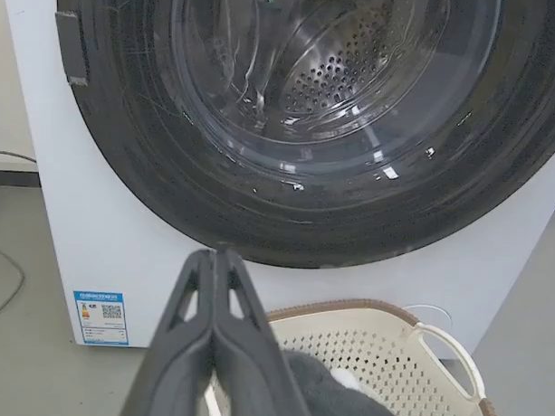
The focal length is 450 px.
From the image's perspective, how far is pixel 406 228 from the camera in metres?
0.509

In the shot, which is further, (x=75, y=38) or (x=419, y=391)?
(x=419, y=391)

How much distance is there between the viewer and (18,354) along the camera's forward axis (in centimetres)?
62.7

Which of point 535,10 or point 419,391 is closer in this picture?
point 535,10

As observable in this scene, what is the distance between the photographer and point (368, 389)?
0.617m

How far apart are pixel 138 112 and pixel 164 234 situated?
164 millimetres

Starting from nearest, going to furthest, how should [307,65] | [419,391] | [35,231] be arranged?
[307,65] < [419,391] < [35,231]

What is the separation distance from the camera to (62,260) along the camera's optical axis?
534 mm

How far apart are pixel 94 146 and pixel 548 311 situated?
2.768 ft

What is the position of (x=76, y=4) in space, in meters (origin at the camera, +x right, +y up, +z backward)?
(-0.169, 0.172, -0.363)

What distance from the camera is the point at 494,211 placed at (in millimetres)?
549

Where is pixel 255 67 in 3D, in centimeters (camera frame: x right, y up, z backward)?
(-2.5, 14.8, -47.9)

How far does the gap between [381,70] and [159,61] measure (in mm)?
230

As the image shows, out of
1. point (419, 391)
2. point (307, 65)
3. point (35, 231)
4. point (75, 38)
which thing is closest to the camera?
point (75, 38)

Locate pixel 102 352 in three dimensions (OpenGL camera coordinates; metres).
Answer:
(-0.273, -0.227, -0.653)

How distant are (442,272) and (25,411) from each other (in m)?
0.590

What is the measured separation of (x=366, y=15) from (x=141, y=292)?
42.0 centimetres

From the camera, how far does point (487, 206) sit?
1.630ft

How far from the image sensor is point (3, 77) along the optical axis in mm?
909

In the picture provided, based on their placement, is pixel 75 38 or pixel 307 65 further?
pixel 307 65

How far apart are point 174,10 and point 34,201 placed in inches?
30.14

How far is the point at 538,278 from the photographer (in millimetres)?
945

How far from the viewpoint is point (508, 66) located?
437mm
